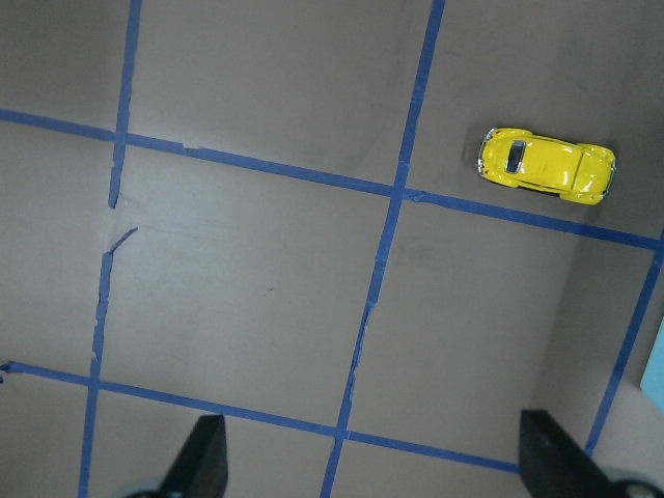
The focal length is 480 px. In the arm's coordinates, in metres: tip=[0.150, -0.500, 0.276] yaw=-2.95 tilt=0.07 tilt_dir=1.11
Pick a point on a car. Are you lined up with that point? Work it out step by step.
Car: at (573, 171)
Spot straight below the gripper: (361, 267)
Offset right in the picture ≈ 0.168 m
Offset up in the picture ≈ 0.084 m
Picture right, in the arm's axes = (cos(yaw), sin(yaw)) = (cos(-2.95), sin(-2.95)) = (-0.982, -0.190)
Picture up, in the arm's axes = (-sin(yaw), cos(yaw)) = (0.190, -0.982)
Move = offset right × picture right + offset up × picture up = 0.168 × (-0.982, -0.190) + 0.084 × (0.190, -0.982) = (-0.149, -0.114) m
Target = tip + move = (0.150, -0.500) + (-0.149, -0.114) = (0.001, -0.614) m
Length of the move = √((-0.149)² + (-0.114)²) = 0.188 m
Lined up (within 0.02 m)? 0.188 ≥ 0.02, so no
